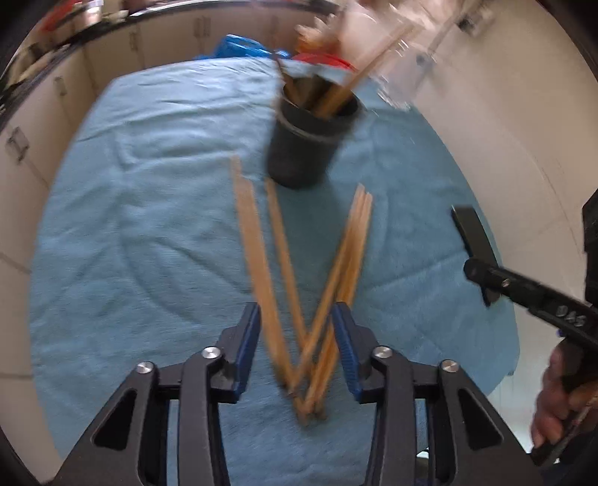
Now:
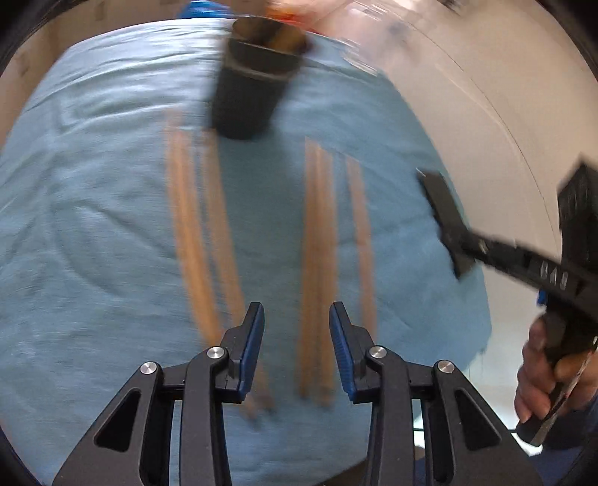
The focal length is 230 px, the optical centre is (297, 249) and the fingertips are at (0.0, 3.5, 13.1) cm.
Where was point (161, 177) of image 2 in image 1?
[230, 222]
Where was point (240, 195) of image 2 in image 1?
[301, 240]
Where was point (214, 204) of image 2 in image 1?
[279, 248]
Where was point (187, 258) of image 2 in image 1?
[258, 294]
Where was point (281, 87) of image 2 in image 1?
[332, 147]
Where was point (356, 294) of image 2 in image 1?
[395, 323]
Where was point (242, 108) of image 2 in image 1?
[298, 163]
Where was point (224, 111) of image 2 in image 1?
[281, 163]
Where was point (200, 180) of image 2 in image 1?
[266, 226]
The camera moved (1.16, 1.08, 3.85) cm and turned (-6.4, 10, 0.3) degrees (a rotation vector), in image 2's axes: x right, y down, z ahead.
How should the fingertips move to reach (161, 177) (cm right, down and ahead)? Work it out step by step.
Match in image 1: (230, 222)
Lens distortion: too large to triangulate
Estimated depth: about 16.0 cm
Right of the camera: about -11.3 cm
Down from the camera: about -5.9 cm
Offset = (right, down, depth) - fingertips = (-11.3, -5.9, 16.0) - (0.0, 3.5, 13.1) = (-11.3, -9.4, 2.9) cm
Between the fingers? no
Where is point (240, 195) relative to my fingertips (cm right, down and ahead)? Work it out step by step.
Match in image 1: (301, 240)
Lens distortion: too large to triangulate
Estimated depth: about 18.3 cm
Right of the camera: about -4.7 cm
Down from the camera: about -4.4 cm
Offset = (right, down, depth) - fingertips = (-4.7, -4.4, 18.3) - (0.0, 3.5, 13.1) = (-4.7, -7.9, 5.2) cm
Between the fingers? no
